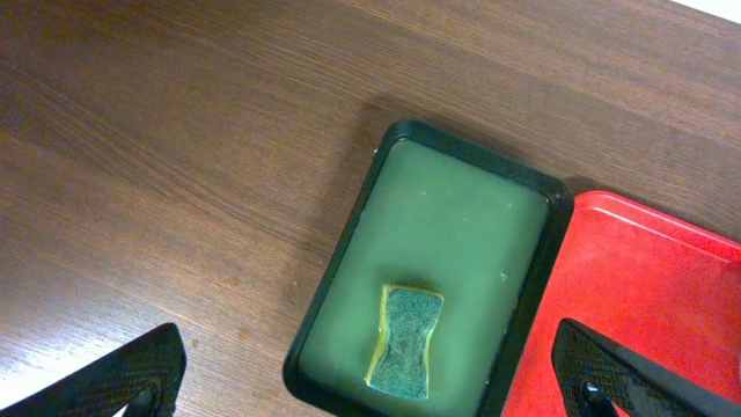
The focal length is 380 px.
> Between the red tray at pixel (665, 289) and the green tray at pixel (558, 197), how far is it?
around 5.7 inches
